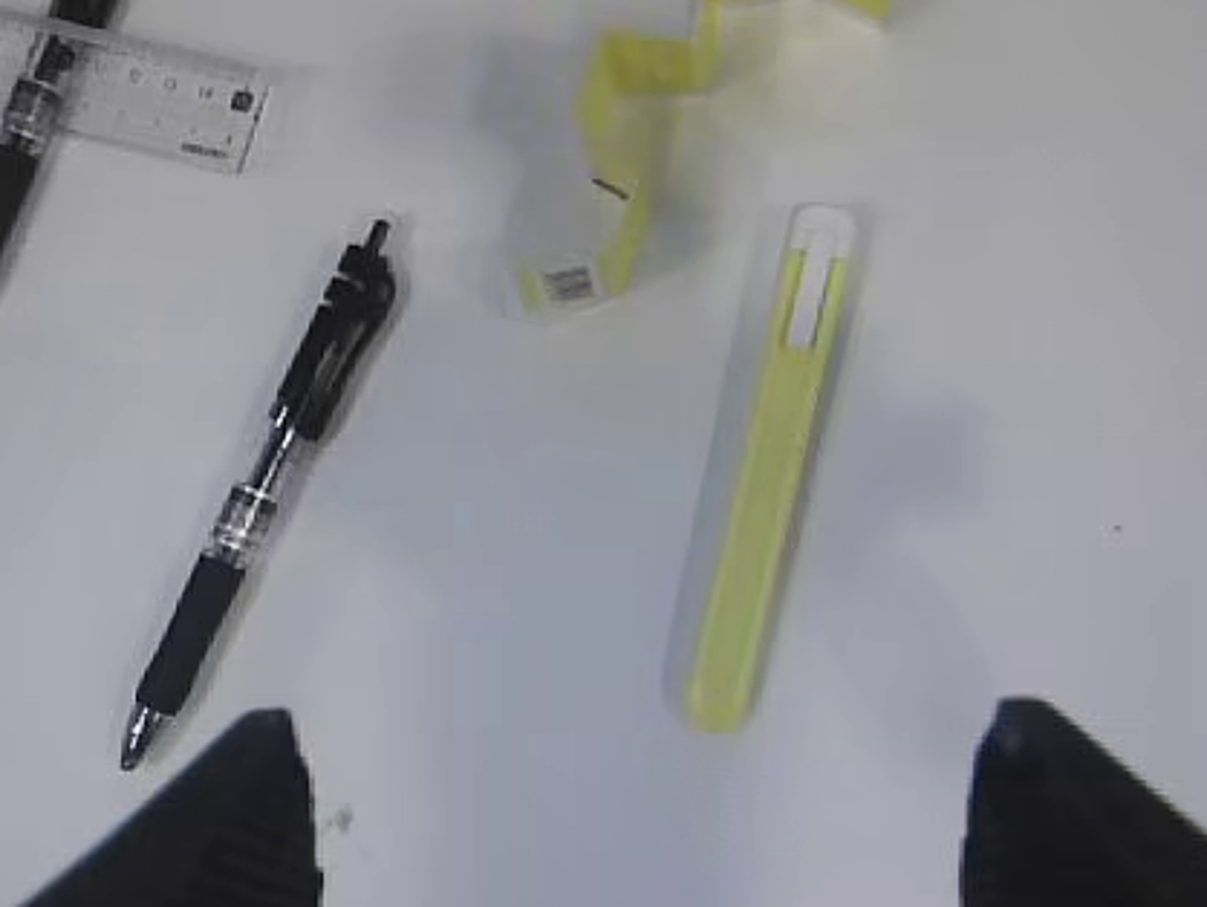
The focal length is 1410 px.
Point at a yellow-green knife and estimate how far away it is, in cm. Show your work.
Location: (815, 270)
Edge pixels: (714, 728), (831, 206)
Size in pixels = √((831 - 714)² + (728 - 206)²) = 535 px
True size ≈ 12.7 cm
Depth = focal length × true size / size in pixels = 1410 × 12.7 / 535 = 33.5 cm
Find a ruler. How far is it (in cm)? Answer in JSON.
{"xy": [166, 99], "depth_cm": 36.7}
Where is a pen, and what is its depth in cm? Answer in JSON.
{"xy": [359, 298], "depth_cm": 35.2}
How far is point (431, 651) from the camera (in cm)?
34.4
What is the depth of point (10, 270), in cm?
37.3
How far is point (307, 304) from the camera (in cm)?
36.3
